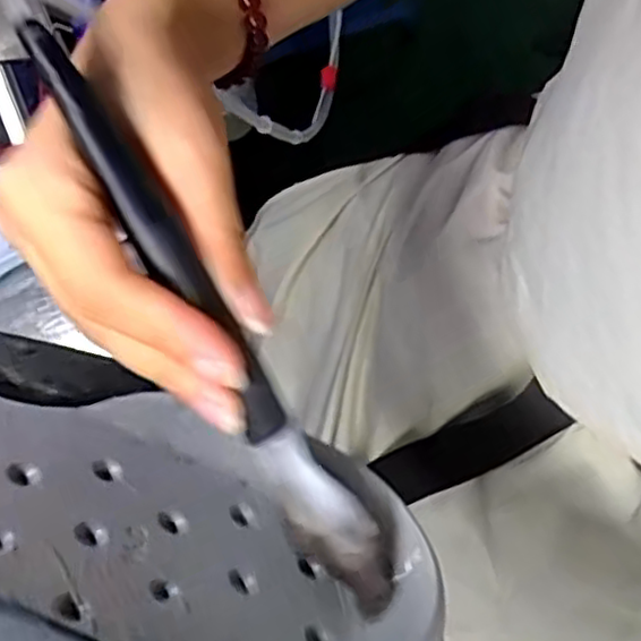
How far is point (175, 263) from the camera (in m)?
0.195
